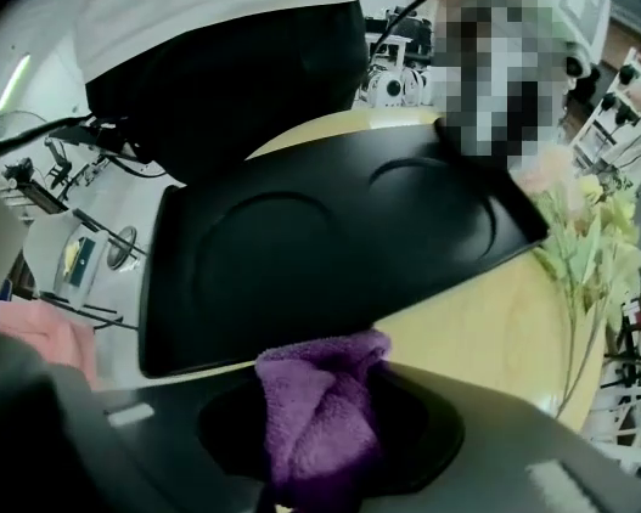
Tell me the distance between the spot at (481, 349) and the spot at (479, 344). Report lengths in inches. My estimate is 0.2 inches.
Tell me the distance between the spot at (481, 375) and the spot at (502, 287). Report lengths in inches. My estimate is 3.7 inches.
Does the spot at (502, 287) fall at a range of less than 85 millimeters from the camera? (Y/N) N
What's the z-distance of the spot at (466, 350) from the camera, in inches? It's about 4.9 inches away.
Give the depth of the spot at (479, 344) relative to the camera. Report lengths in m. Roughly 0.123 meters.
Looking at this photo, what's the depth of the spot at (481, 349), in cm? Looks like 12.1 centimeters.
